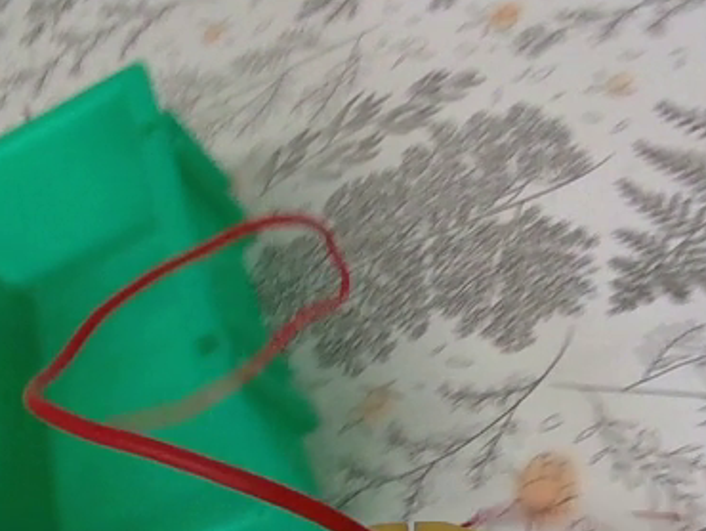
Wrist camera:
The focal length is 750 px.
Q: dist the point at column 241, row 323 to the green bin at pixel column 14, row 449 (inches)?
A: 4.4 in.
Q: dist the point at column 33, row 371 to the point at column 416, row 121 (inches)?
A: 7.6 in.
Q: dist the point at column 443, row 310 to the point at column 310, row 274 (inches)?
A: 2.4 in.
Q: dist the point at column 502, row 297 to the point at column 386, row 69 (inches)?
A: 5.1 in.
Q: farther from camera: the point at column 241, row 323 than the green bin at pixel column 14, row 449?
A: Nope.
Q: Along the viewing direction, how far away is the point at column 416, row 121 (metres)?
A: 0.321 m.
